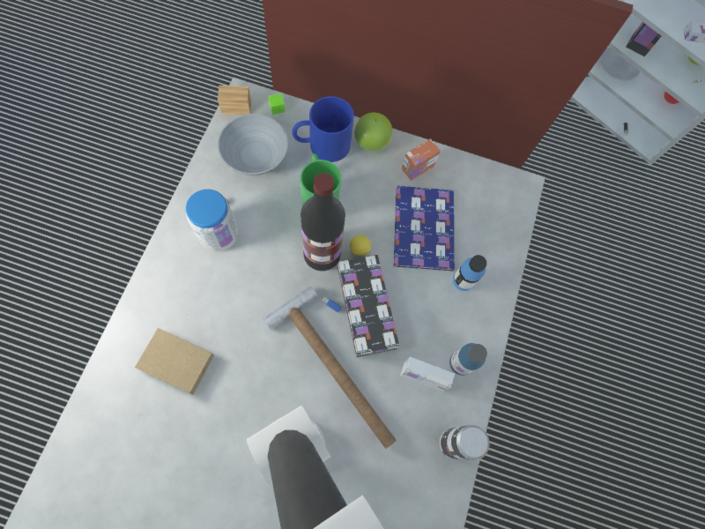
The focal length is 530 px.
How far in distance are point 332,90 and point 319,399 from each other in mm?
884

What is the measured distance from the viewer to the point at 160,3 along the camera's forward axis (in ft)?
7.106

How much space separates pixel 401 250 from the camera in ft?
3.510

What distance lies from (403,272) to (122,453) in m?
0.610

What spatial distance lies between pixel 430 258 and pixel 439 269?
2.9 centimetres

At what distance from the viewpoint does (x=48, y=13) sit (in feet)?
6.937

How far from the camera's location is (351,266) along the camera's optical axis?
102.1cm

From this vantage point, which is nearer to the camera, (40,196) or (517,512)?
(517,512)

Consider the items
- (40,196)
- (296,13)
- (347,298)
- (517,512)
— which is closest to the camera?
(347,298)

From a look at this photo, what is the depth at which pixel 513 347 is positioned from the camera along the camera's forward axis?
5.823 ft

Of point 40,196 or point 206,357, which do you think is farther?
point 40,196

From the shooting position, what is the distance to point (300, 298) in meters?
1.009

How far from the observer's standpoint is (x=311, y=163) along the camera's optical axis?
100.9 cm

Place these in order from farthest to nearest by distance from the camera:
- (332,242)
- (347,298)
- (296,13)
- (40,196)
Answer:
1. (40,196)
2. (296,13)
3. (347,298)
4. (332,242)

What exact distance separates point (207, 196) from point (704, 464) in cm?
174.2

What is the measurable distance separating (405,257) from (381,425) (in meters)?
0.331

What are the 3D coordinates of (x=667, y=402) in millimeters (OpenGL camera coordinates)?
(1041, -456, -1746)

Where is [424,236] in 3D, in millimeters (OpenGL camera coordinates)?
(147, 57, -1083)

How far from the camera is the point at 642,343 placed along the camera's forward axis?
1808 millimetres

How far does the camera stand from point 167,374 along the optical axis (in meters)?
0.947

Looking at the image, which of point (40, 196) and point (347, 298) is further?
point (40, 196)

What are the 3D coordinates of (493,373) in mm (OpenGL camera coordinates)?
(271, -208, -1010)

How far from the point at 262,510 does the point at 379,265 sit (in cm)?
48.3
